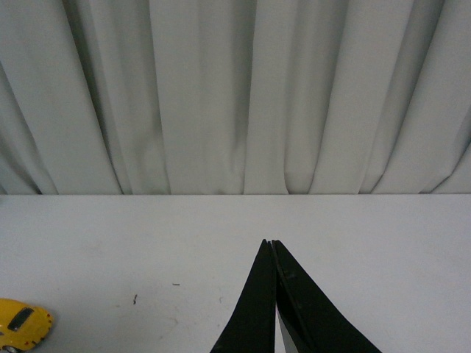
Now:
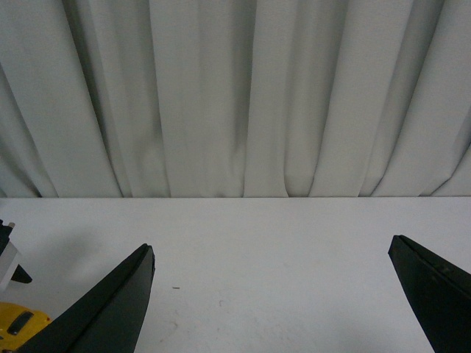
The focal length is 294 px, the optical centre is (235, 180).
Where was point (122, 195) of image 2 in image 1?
[122, 192]
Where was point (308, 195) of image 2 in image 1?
[308, 192]
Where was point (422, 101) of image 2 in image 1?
[423, 98]
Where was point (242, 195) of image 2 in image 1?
[242, 192]
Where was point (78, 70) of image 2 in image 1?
[78, 66]
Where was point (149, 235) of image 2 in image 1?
[148, 232]
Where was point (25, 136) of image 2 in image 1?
[24, 133]
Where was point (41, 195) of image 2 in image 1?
[41, 192]
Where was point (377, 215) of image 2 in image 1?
[377, 213]
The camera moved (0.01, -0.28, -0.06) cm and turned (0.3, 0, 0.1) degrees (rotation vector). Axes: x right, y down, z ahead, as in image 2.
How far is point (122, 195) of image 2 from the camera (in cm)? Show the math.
In image 1: (122, 192)
Lens distortion: small
With the camera's turn undone = (122, 192) rotated by (-0.3, 0, -0.1) degrees = (122, 194)
Shift in y = 194 - 195 = -1 px, too small to triangulate
Depth by eye ≈ 59.5 cm
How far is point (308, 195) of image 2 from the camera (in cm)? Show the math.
In image 1: (308, 192)
Lens distortion: small
With the camera's turn undone = (308, 192) rotated by (-0.3, 0, -0.1) degrees = (308, 193)
Shift in y = 193 - 195 = -2 px, too small to triangulate
Depth by eye ≈ 58.9 cm
